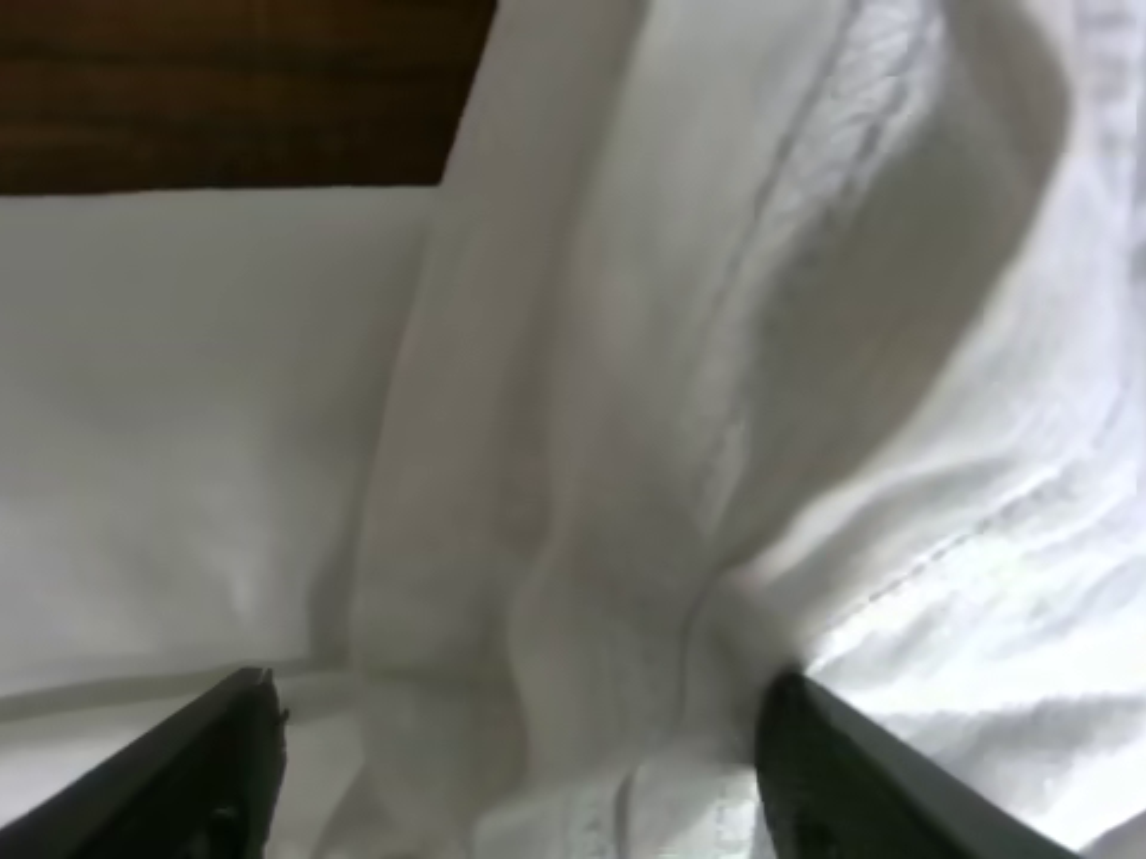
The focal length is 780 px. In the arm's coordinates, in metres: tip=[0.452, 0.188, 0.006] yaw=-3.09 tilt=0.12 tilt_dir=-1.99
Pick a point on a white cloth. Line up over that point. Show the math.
White cloth: pixel (836, 409)
Where the gripper would land: (513, 663)
Error right in the image ≈ 0.036 m
Error up in the image ≈ 0.037 m
Image right, in the arm's axes = (cos(yaw), sin(yaw)) = (cos(-3.09), sin(-3.09)) = (-0.999, -0.052)
Image up, in the arm's axes = (-sin(yaw), cos(yaw)) = (0.052, -0.999)
Move = error right * image right + error up * image up = 0.036 * (-0.999, -0.052) + 0.037 * (0.052, -0.999) = (-0.034, -0.039) m
Goal = tip + move = (0.452, 0.188) + (-0.034, -0.039) = (0.418, 0.149) m
Distance to move = sqrt((-0.034)^2 + (-0.039)^2) = 0.052 m
Already lined up (within 0.02 m)? 0.052 >= 0.02, so no
